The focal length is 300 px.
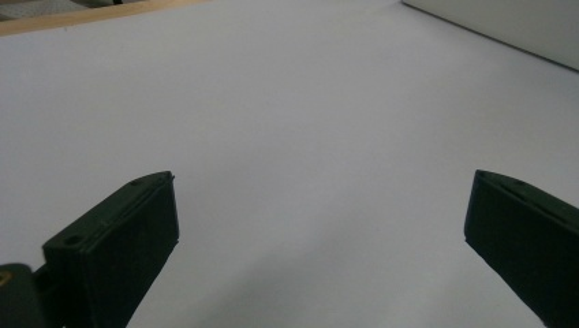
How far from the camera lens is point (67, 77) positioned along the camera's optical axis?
233mm

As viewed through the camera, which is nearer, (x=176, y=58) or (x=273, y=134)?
(x=273, y=134)

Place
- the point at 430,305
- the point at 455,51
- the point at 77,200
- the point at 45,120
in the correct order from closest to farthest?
the point at 430,305, the point at 77,200, the point at 45,120, the point at 455,51

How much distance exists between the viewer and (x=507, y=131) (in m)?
0.23

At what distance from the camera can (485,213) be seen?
8.0 cm

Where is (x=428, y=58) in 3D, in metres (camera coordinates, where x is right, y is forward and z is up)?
(0.148, 0.311, 0.111)

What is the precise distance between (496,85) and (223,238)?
29.2 cm

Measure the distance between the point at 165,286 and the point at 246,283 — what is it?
0.115 feet

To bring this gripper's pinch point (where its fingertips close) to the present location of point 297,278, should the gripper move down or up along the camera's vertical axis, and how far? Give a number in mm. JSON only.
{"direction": "down", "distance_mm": 46}

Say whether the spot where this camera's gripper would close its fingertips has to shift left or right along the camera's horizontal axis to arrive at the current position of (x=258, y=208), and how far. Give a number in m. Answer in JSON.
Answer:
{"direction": "left", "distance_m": 0.027}

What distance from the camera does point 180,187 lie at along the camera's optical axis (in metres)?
0.17

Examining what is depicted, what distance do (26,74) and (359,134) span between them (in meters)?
0.26

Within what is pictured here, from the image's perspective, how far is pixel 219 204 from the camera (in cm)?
16.1

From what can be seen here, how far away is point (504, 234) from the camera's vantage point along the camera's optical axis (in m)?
0.07

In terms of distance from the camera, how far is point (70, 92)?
0.22m

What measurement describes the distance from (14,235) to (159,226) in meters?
0.11

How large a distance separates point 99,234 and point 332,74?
0.24m

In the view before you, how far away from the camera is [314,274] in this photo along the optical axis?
13.8 centimetres

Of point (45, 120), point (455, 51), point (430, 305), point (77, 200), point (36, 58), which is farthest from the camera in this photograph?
point (455, 51)

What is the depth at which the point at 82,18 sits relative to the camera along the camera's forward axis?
34.2 centimetres

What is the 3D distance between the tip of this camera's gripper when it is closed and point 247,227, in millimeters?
58

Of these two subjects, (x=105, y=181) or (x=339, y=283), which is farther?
(x=105, y=181)

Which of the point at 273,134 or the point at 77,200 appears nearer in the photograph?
the point at 77,200

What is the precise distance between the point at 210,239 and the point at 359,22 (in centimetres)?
32.9

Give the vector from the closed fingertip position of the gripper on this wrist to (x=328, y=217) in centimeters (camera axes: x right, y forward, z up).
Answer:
(1.1, 4.9, -2.3)

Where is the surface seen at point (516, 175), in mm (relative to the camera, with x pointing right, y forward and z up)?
(154, 198, -8)

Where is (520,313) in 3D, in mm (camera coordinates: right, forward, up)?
(106, 133, -68)
